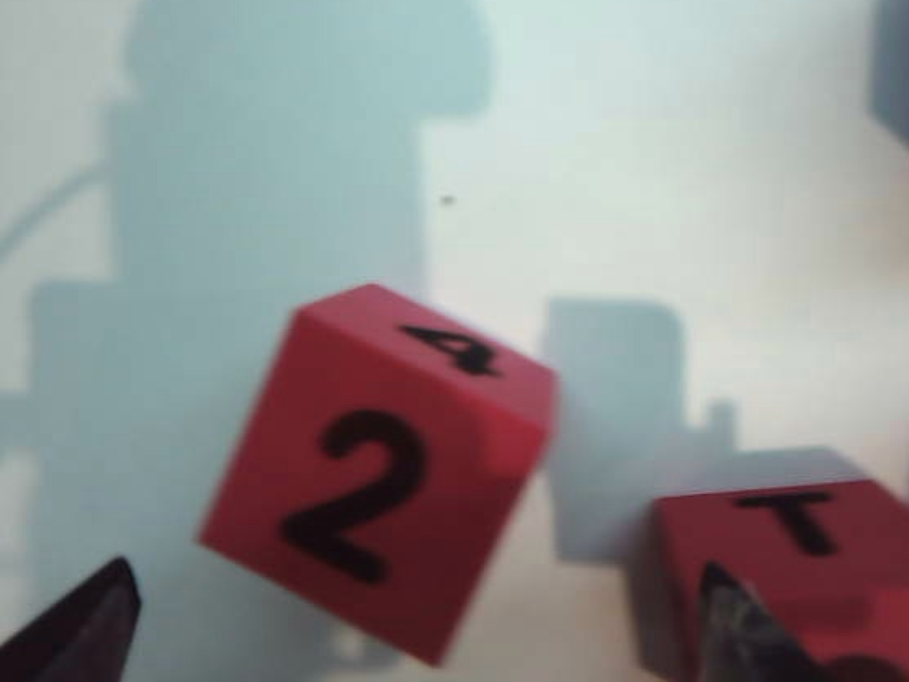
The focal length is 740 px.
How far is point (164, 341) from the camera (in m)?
0.190
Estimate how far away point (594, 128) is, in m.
0.172
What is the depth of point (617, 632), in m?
0.184
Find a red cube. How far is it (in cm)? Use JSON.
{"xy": [376, 471], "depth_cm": 13.4}
